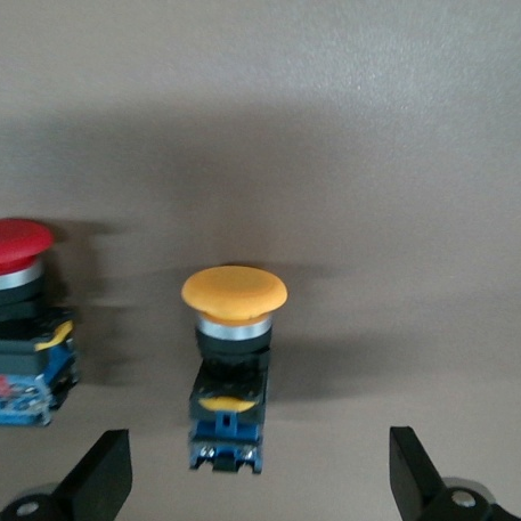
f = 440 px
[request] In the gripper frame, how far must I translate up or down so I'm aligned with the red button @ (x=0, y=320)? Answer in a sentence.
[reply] Aligning the fingers with the red button @ (x=0, y=320), as seen in the wrist camera, takes a vertical move of 4.2 cm up.
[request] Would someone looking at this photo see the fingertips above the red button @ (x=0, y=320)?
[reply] No.
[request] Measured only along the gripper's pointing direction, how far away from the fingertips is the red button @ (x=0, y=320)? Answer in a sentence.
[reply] Looking down the gripper's axis, the fingertips are behind the red button @ (x=0, y=320) by 0.6 cm.
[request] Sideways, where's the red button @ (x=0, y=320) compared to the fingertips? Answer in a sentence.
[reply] The sideways correction needed to align the end effector with the red button @ (x=0, y=320) is 9.7 cm left.
